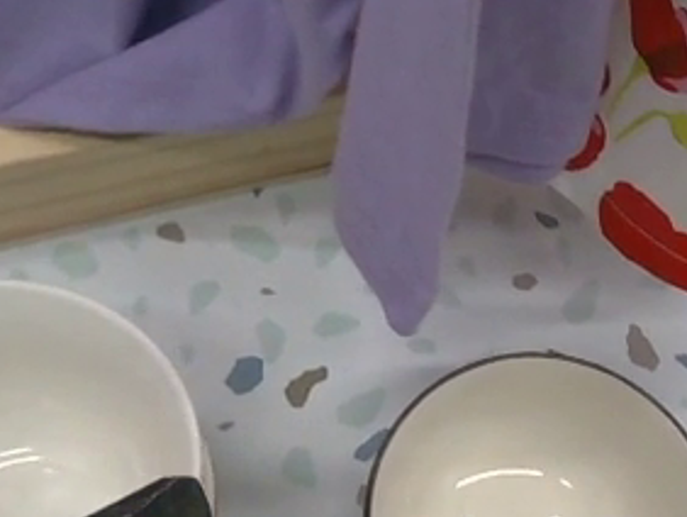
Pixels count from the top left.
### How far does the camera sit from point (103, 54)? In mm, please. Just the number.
344

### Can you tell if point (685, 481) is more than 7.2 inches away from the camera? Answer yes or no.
Yes

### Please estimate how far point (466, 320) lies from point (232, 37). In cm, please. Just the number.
13.8

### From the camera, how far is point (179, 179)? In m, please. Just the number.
0.376

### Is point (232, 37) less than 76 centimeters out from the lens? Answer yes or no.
Yes

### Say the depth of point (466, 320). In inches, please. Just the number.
14.8

